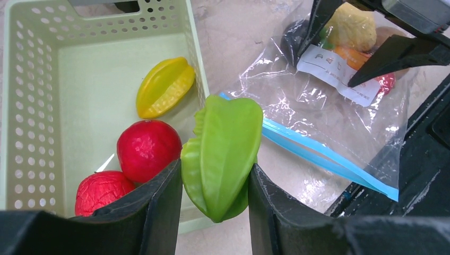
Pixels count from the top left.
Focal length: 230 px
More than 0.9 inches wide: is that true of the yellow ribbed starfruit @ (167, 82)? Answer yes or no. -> yes
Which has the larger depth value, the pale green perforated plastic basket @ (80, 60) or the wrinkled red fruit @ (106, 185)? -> the pale green perforated plastic basket
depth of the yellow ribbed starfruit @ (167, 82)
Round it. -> 29 centimetres
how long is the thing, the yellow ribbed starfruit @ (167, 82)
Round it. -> 9 centimetres
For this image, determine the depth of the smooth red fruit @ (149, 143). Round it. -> 25 centimetres
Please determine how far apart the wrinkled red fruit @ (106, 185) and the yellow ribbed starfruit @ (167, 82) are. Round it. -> 14 centimetres
